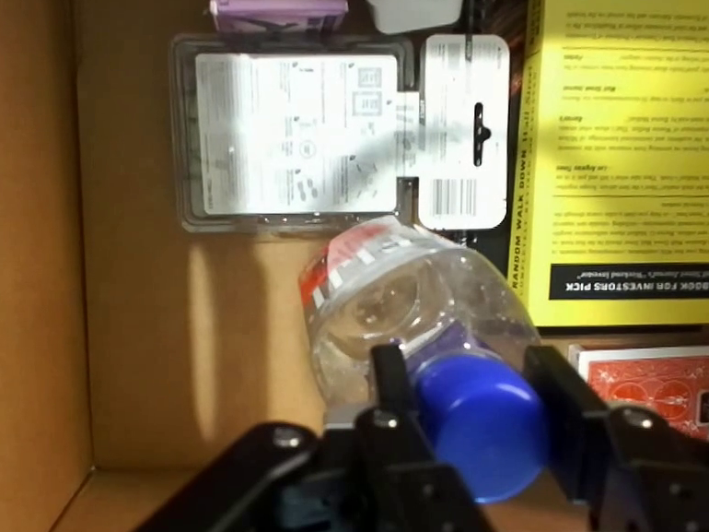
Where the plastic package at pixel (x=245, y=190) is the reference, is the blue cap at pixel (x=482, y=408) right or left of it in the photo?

Right

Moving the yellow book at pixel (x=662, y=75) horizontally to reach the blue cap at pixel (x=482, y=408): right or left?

Left

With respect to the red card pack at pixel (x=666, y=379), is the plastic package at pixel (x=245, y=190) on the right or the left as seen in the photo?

Left

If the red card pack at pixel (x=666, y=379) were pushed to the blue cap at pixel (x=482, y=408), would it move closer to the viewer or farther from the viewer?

Closer

